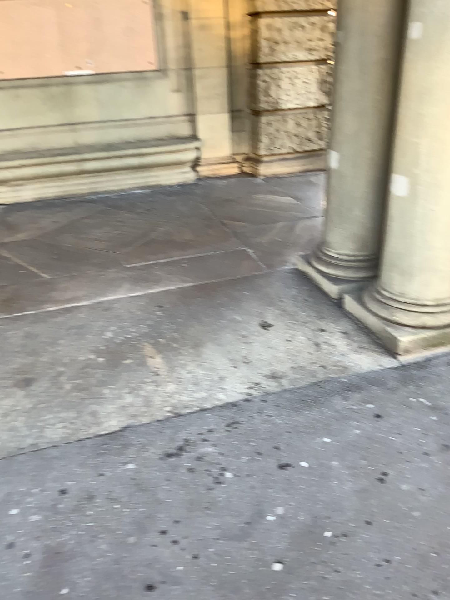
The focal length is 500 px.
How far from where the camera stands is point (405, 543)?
5.47ft

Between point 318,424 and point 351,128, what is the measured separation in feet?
5.68

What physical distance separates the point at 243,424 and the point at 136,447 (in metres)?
0.48

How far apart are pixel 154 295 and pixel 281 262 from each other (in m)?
1.02

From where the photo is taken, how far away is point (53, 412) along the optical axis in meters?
2.34

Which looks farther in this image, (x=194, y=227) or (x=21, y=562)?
(x=194, y=227)

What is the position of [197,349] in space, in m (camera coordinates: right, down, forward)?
(-0.15, 0.31, 2.77)

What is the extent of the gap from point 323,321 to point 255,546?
155 centimetres

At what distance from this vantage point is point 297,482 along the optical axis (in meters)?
1.92

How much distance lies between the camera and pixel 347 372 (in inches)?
99.2

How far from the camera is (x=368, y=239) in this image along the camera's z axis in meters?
3.13

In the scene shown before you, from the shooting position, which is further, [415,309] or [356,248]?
[356,248]

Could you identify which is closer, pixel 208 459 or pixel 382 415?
pixel 208 459

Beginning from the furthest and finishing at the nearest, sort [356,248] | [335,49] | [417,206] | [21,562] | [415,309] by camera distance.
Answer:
[356,248]
[335,49]
[415,309]
[417,206]
[21,562]

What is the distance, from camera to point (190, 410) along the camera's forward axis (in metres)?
2.31

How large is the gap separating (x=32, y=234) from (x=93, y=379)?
2558 mm

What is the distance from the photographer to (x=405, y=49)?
7.54 feet

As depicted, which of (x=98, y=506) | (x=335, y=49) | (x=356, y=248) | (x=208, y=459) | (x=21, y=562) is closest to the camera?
(x=21, y=562)

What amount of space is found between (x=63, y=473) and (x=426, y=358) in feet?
6.02

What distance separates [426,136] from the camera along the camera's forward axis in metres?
2.24

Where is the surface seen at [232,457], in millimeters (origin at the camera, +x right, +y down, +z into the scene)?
(33, 675, 2051)

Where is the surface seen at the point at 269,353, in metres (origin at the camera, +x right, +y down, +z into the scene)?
(0.25, 0.33, 2.70)

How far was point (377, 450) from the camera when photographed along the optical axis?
2049mm
